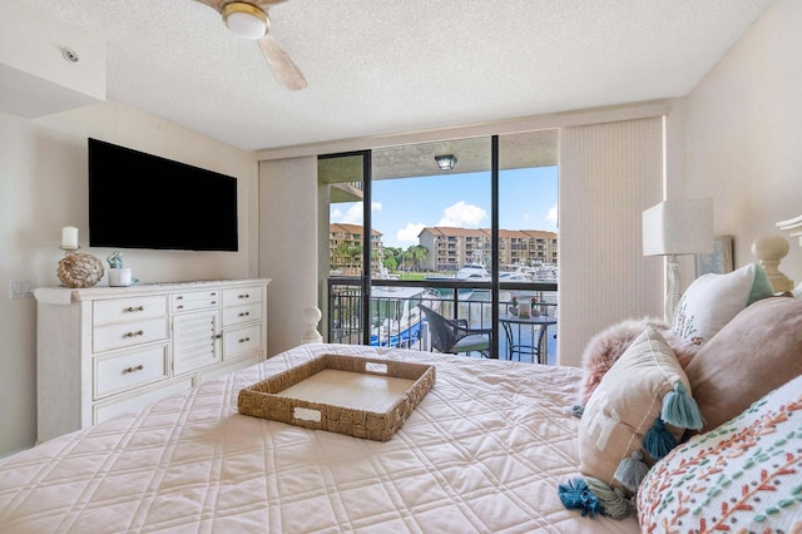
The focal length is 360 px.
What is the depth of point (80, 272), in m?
2.219
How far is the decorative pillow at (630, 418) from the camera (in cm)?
75.6
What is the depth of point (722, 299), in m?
1.014
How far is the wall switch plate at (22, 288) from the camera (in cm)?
224.6
